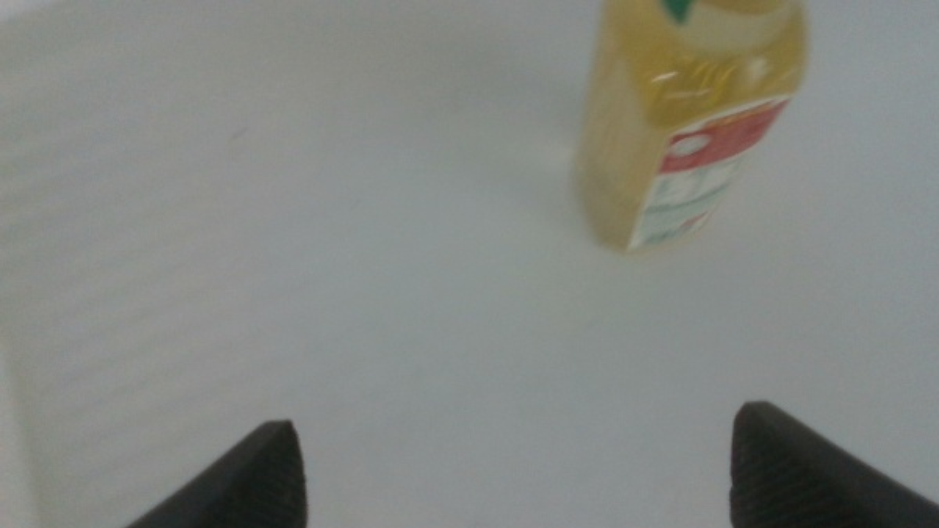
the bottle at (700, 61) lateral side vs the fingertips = Right.
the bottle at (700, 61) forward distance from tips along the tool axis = 12.3 cm.
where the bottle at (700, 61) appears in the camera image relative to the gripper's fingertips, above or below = Above.
